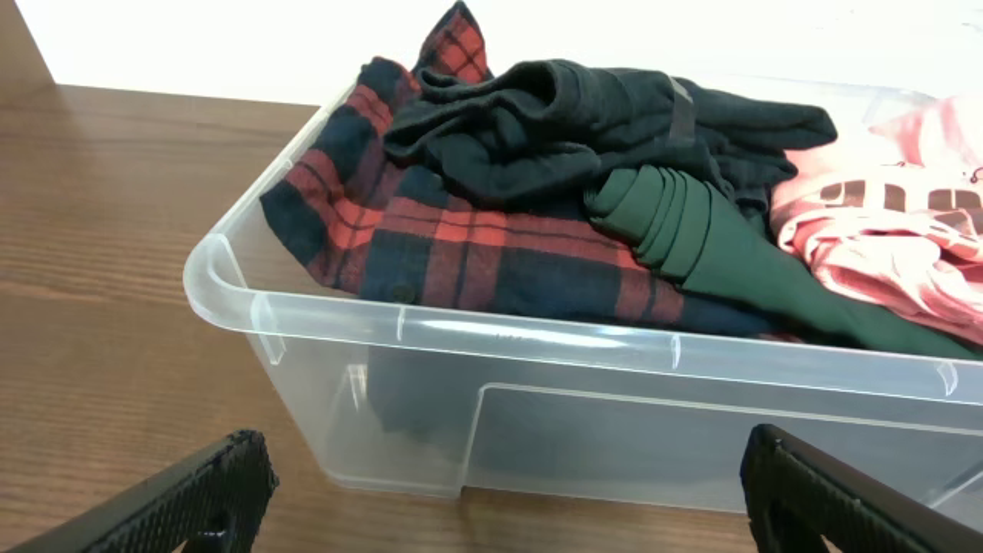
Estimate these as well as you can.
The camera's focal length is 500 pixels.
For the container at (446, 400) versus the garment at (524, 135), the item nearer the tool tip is the container.
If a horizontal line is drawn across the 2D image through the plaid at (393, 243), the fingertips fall below it.
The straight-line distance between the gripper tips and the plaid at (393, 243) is 12 cm.
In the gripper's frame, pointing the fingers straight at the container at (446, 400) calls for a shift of 2 cm to the left and 5 cm down.
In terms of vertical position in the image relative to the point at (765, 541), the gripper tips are further up.
